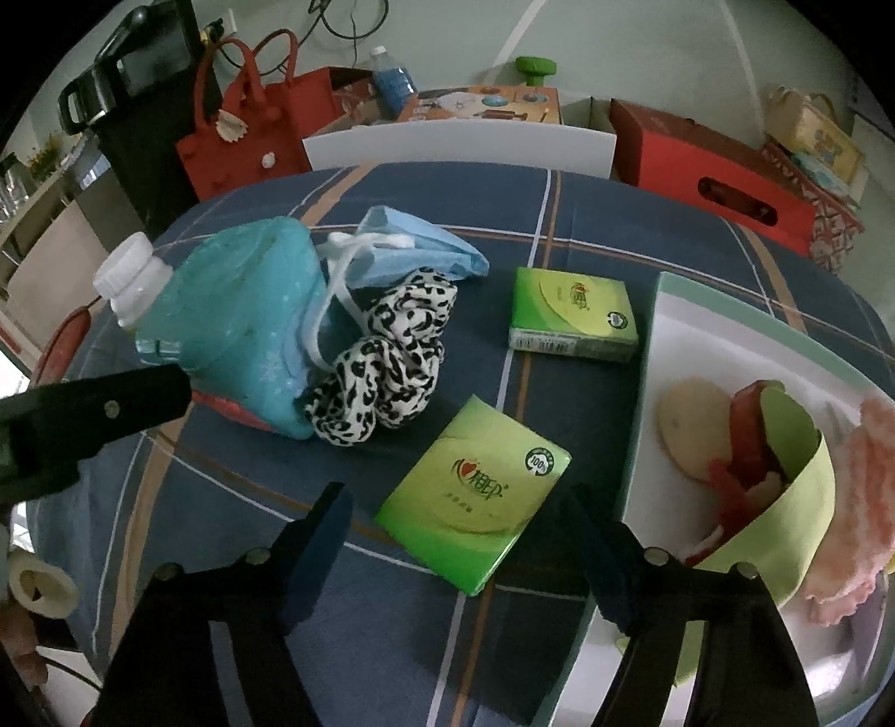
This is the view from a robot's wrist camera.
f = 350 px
The green tissue pack at <476, 495> has a width of 5 cm.
Checking the leopard-print scrunchie at <386, 372> against the blue face mask at <414, 246>, the one with less depth is the leopard-print scrunchie.
The z-distance from the camera to the green tissue pack at <476, 495> is 12 cm.
